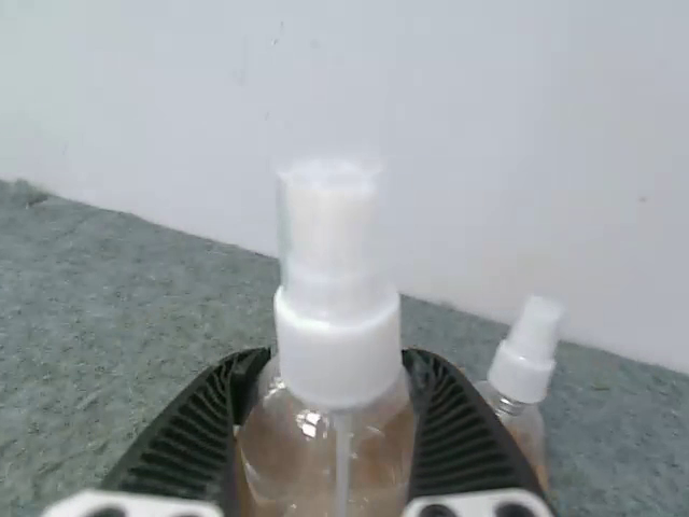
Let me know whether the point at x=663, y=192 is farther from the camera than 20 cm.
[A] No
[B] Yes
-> B
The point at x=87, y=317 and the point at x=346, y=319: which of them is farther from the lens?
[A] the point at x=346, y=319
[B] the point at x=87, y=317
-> B
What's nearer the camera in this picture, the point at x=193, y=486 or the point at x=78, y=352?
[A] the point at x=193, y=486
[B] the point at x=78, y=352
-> A
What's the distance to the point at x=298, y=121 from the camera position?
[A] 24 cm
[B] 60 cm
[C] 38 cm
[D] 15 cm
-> C
